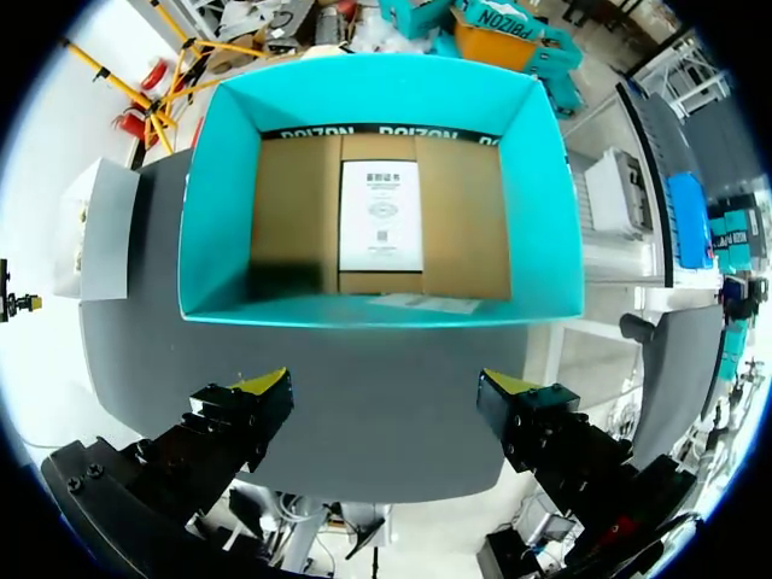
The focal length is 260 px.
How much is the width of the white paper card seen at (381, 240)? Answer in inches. Looks like 4.4 inches.
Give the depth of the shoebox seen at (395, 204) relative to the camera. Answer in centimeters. Depth: 34.5 centimeters.
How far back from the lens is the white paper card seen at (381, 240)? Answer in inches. Somewhere near 13.6 inches.
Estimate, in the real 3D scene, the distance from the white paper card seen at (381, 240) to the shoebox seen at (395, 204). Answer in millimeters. That's roughly 55 millimeters.
